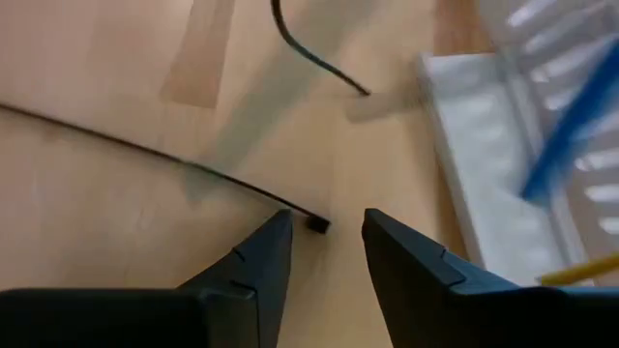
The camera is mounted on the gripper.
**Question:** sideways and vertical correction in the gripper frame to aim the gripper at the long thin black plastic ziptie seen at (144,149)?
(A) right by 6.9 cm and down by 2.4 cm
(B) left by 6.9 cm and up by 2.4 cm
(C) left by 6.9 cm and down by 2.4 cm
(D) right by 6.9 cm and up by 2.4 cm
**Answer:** B

